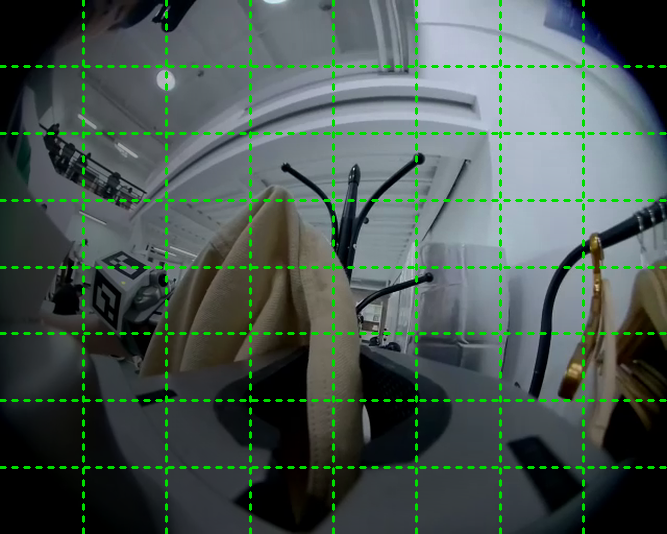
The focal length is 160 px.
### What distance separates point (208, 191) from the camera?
1.81 m.

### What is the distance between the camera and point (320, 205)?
1.96 m.

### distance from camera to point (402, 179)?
1.31 m.

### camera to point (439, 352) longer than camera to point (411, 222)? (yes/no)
No.

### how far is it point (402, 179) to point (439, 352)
1.47 m.

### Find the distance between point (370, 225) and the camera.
2.26 m.

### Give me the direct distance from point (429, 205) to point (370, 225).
0.97 m.

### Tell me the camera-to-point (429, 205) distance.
1.39 m.

